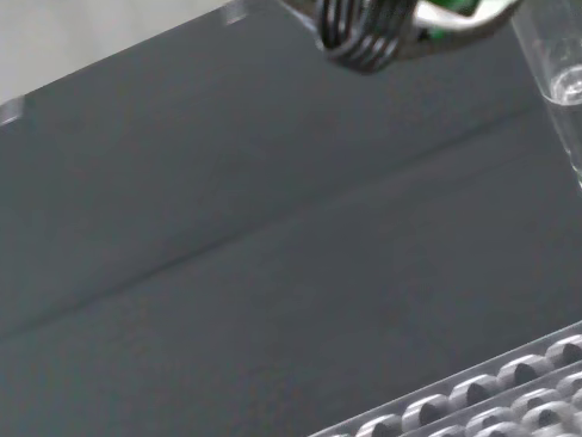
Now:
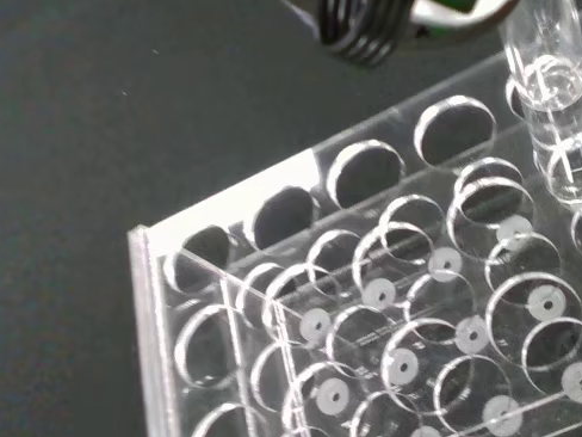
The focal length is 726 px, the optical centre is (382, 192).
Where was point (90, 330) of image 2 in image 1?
out of view
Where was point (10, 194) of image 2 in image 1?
[84, 427]
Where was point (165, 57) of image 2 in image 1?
[206, 338]
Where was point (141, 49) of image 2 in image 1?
[190, 330]
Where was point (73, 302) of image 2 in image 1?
out of view
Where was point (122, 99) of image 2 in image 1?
[173, 365]
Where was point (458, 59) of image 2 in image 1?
[398, 365]
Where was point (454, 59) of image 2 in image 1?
[396, 365]
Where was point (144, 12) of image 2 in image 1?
[194, 303]
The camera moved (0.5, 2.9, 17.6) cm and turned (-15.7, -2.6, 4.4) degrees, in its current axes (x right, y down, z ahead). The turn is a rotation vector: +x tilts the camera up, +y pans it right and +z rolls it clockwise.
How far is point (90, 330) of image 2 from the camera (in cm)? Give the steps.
Match in image 1: out of view, so can't triangulate
Depth ≈ 28.0 cm
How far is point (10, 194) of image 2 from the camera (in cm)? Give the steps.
Match in image 1: (84, 427)
Lens distortion: small
With the camera's turn undone = (84, 427) rotated by (15.7, 2.6, -4.4) degrees = (146, 238)
Disparity in x = 146 − 10 = 136 px
Pixels from centre = 146 − 382 = -236 px
Depth = (focal length × move right − pixels from centre × move ahead) ÷ disparity = (726 × 0.5 − (-236) × 17.6) ÷ 136 = (363 − (-4153.6)) ÷ 136 = 4516.6 ÷ 136 = 33.2 cm
